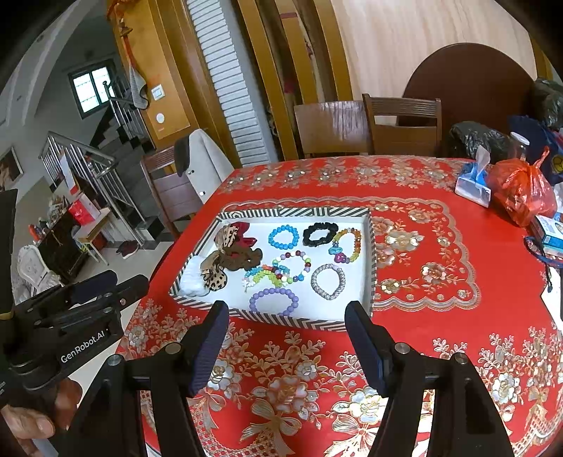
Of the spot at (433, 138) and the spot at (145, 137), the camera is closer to the spot at (433, 138).
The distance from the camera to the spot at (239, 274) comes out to thirty-eight centimetres.
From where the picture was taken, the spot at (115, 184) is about one hundred sixty-five centimetres away.
